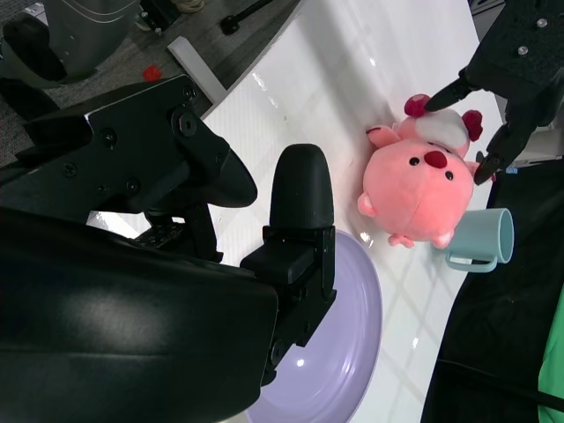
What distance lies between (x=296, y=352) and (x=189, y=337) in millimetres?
296

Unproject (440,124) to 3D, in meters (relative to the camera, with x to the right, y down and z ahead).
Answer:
(0.177, -0.102, 0.393)

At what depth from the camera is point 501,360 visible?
33.43 inches

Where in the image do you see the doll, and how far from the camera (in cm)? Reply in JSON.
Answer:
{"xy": [423, 185], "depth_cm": 36.8}

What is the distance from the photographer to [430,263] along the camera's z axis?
0.57 m

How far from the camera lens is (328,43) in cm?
38.8

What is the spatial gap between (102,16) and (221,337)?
1.467 ft

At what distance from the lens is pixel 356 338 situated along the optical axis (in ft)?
1.34

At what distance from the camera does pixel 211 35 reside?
1169 millimetres

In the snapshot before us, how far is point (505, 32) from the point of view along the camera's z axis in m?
0.23

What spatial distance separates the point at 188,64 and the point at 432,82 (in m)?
0.78

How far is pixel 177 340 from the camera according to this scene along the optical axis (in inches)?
2.53

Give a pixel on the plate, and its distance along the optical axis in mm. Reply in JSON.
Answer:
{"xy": [357, 338], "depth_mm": 408}

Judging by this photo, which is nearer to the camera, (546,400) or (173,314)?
(173,314)

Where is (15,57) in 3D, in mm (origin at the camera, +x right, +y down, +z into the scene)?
(-413, -240, 527)

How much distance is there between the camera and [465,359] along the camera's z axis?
88.5 cm

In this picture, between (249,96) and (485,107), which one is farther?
(485,107)

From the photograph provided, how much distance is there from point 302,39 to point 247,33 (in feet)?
3.45

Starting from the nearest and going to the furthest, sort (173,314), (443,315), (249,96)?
(173,314)
(249,96)
(443,315)
